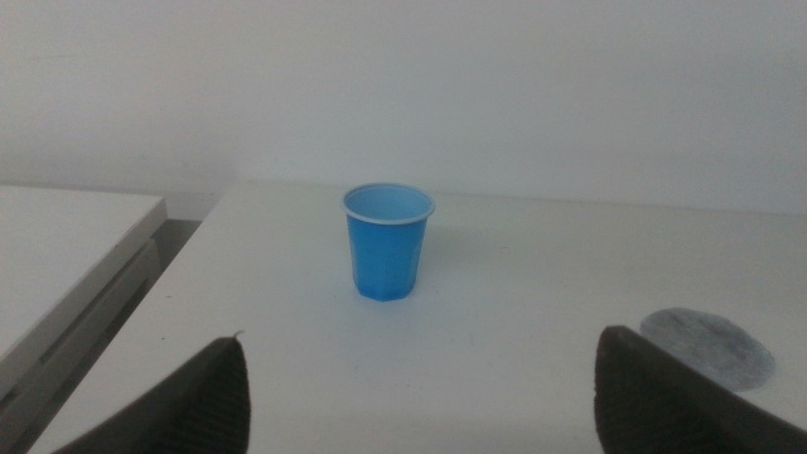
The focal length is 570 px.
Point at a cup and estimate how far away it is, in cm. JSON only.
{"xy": [387, 240], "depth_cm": 42.0}
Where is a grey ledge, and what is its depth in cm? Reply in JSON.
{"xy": [63, 270], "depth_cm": 47.6}
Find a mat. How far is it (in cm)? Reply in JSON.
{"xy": [709, 347], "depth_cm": 42.3}
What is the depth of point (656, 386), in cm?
9.2
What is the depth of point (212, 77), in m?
0.608
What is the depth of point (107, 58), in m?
0.604
